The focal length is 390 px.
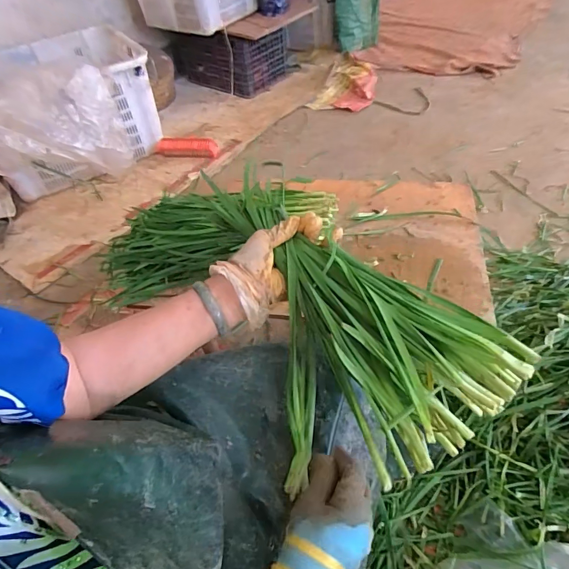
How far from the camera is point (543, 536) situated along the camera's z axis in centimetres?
61.4

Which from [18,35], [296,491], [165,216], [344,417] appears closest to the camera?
[296,491]

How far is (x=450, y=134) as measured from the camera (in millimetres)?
1683

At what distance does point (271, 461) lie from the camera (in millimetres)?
430

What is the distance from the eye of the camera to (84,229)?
143.9cm

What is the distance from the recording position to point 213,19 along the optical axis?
1764 mm

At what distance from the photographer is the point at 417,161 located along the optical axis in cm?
155.8

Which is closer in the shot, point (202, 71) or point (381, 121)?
point (381, 121)

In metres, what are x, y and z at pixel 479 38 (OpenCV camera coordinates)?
(1.070, -1.330, 2.253)

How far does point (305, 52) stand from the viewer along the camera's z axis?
2309 millimetres

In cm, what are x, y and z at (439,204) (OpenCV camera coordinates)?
(32.3, -16.2, 82.2)

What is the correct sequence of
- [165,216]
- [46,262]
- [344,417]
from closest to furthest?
[344,417], [165,216], [46,262]

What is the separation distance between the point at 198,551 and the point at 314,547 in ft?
0.32

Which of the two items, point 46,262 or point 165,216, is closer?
point 165,216

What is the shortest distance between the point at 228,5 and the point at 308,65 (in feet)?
1.70

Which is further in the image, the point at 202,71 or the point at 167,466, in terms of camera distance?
the point at 202,71

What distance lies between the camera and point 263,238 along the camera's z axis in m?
0.44

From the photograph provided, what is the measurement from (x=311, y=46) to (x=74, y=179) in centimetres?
154.6

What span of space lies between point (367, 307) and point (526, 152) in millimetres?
1542

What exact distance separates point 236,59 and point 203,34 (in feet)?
0.61

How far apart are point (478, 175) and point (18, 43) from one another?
1.82 metres

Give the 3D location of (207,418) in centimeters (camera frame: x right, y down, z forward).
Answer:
(-9.0, 15.9, 44.7)

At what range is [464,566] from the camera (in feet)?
2.00
